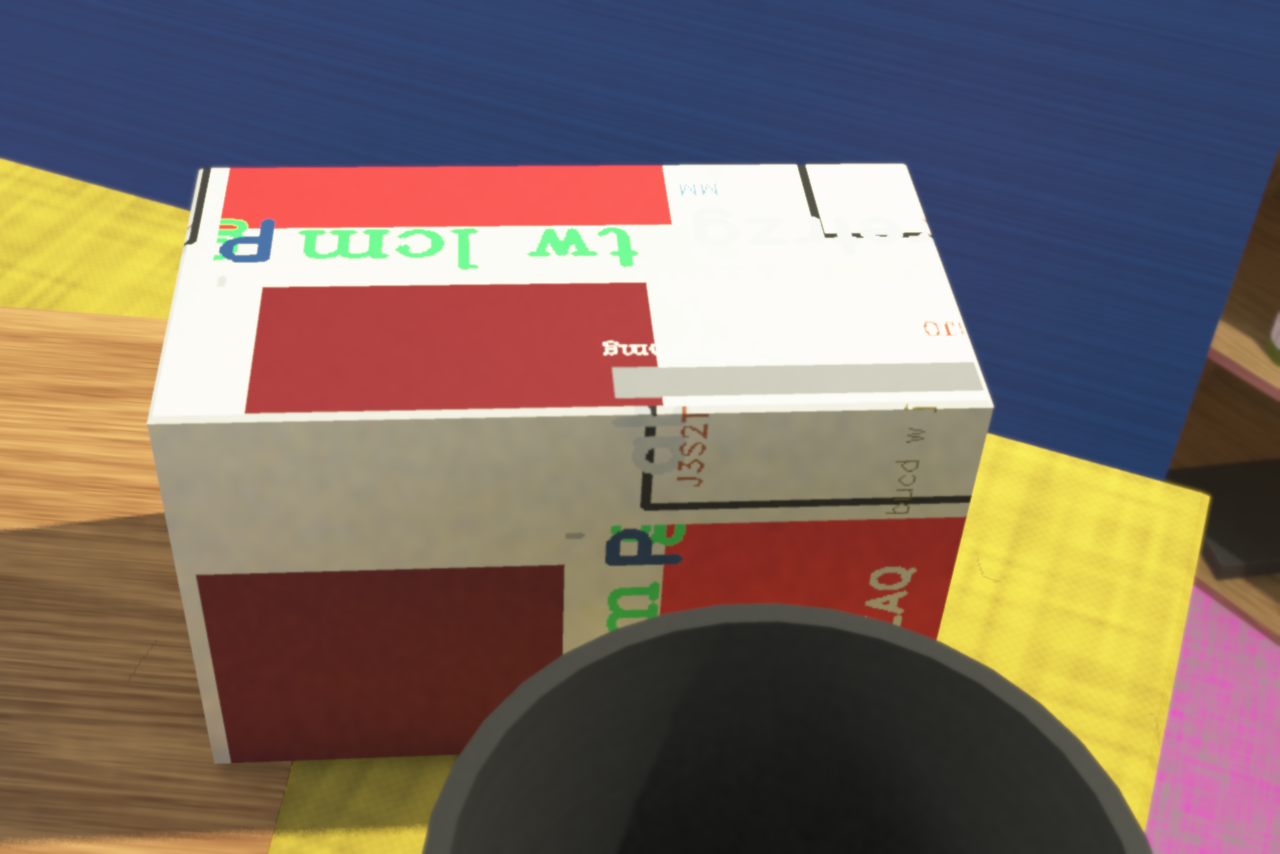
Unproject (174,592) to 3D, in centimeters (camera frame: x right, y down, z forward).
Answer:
(-8.8, 3.1, 31.9)

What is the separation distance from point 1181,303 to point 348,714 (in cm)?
47.9

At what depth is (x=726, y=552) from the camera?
26.4 centimetres

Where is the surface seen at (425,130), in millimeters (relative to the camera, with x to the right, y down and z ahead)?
(-97, -134, 758)

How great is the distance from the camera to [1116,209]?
0.655 meters

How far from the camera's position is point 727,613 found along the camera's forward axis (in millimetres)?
207

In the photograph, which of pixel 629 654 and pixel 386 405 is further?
pixel 386 405

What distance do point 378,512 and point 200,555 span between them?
2.8cm

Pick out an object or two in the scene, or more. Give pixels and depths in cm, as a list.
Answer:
- box [541,427]: 24.4 cm

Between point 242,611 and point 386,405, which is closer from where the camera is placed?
point 386,405

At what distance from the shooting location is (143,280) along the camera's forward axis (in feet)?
1.287

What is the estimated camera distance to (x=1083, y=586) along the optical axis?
0.332m

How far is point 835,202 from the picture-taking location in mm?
286

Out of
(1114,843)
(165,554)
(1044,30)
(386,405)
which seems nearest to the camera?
(1114,843)

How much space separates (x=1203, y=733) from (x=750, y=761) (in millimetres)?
1286

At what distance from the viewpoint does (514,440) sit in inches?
9.65

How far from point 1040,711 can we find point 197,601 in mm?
133

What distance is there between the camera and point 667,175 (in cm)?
29.0
